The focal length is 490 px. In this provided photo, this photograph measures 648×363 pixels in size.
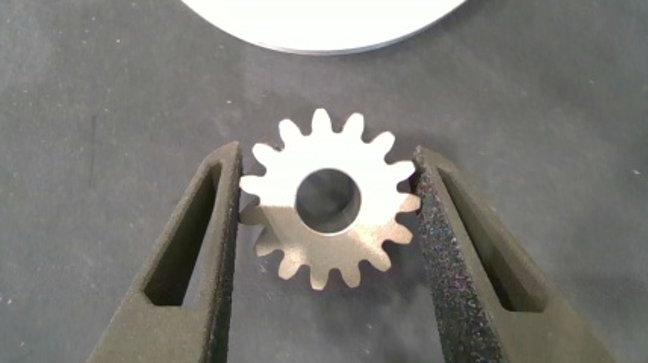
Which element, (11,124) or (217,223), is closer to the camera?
(217,223)

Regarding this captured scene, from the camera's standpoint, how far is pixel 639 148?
0.535 feet

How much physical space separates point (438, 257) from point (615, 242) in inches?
3.56

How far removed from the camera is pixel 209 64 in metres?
0.159

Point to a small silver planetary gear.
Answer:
(327,200)

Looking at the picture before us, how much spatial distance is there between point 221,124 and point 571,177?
11.4 cm

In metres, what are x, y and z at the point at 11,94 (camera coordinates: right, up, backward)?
(-0.107, 0.030, -0.158)

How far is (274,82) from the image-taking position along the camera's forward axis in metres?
0.160

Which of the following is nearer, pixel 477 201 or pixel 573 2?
pixel 477 201

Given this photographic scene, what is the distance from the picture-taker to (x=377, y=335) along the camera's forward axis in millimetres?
163

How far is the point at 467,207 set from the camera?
0.339 ft

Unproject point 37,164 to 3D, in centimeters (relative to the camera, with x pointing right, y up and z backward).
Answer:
(-9.8, 0.6, -15.9)

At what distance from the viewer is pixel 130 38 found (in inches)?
6.25

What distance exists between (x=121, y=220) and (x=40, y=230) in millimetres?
29

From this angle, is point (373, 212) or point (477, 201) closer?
point (477, 201)

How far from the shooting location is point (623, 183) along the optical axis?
0.536ft

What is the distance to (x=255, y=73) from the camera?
159mm
